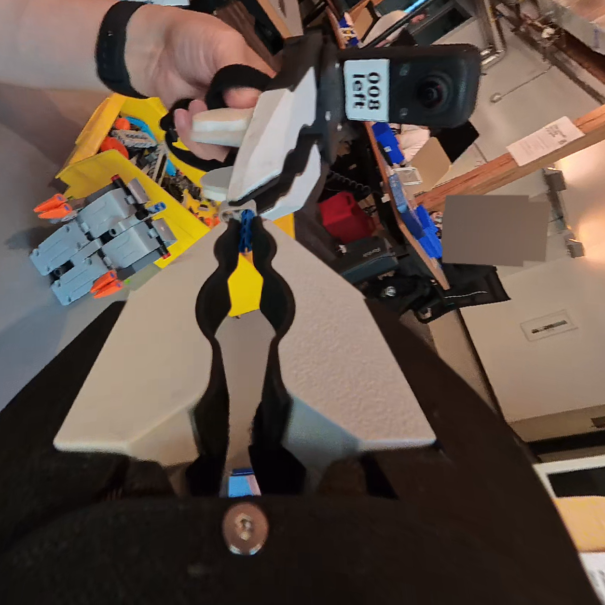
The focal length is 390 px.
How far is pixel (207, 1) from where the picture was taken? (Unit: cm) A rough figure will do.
About 127cm from the camera.
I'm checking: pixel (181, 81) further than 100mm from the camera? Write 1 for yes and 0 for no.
1
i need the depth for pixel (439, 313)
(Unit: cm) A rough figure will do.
The depth is 325cm.
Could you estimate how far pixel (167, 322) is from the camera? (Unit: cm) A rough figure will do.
Its depth is about 9cm.
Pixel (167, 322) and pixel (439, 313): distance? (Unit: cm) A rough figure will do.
They're about 334cm apart.
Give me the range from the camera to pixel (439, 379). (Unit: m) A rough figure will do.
Around 0.08m.
